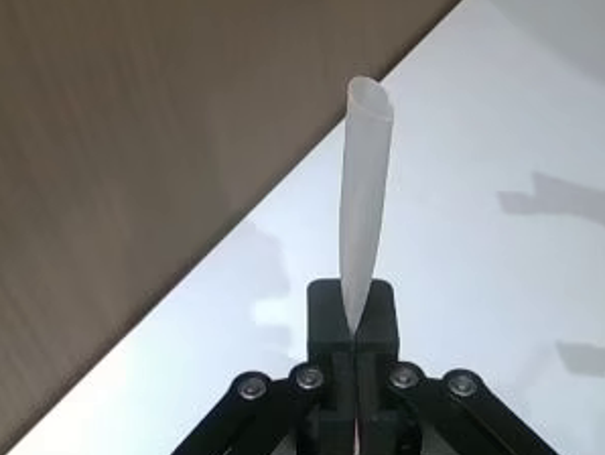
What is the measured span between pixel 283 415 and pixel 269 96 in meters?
0.419

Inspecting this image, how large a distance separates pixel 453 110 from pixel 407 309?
204mm

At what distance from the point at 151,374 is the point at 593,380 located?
249mm

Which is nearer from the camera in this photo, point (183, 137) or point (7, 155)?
point (7, 155)

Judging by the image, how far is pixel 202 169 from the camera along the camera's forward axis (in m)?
0.526

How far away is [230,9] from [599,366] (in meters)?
0.301

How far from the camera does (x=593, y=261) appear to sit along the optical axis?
1.613 feet

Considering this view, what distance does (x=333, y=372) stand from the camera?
167 millimetres

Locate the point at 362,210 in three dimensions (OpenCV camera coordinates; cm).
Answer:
(1.2, -0.4, 16.7)

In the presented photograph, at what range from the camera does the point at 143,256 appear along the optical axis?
0.507 metres

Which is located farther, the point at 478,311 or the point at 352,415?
the point at 478,311

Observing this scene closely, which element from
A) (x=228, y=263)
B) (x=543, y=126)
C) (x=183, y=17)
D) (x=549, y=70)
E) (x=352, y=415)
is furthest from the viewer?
(x=549, y=70)

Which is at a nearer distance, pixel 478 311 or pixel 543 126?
pixel 478 311

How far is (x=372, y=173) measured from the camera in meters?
0.165

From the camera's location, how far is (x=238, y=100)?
531 mm

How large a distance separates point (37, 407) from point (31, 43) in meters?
0.213

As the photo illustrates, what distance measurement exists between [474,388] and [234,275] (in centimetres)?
37.9

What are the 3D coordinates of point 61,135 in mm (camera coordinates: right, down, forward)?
(-127, -49, 421)

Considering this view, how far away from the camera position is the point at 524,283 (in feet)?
1.599

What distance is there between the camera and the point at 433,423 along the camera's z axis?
15.7cm

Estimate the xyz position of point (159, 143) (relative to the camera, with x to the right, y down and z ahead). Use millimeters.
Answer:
(-87, -52, 484)

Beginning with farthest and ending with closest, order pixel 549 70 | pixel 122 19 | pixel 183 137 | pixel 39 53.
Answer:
1. pixel 549 70
2. pixel 183 137
3. pixel 122 19
4. pixel 39 53

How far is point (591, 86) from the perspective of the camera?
61.9 centimetres
